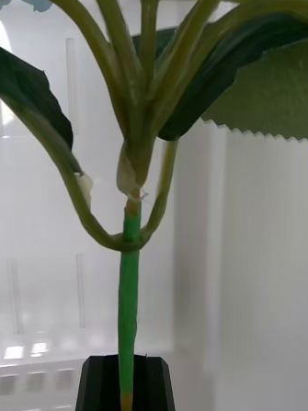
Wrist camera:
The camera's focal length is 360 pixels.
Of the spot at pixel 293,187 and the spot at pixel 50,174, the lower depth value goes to the spot at pixel 50,174.
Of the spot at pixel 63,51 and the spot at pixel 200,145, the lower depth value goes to the spot at pixel 63,51.
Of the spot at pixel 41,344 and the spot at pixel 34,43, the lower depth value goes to the spot at pixel 34,43.
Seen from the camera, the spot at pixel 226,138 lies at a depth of 0.326 metres.
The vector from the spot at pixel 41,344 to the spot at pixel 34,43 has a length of 0.264 metres.
